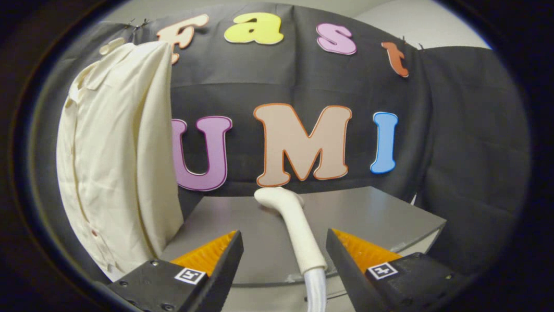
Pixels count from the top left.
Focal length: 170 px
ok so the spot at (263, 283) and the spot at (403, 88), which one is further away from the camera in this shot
the spot at (403, 88)
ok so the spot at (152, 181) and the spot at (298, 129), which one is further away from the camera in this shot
the spot at (298, 129)
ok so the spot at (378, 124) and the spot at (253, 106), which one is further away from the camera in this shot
the spot at (378, 124)
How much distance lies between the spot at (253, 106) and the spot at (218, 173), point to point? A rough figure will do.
approximately 286 millimeters
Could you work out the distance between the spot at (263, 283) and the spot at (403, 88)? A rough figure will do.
approximately 971 millimeters
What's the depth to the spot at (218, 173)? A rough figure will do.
approximately 572 millimeters
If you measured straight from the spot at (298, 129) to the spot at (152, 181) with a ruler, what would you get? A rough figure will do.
approximately 471 millimeters
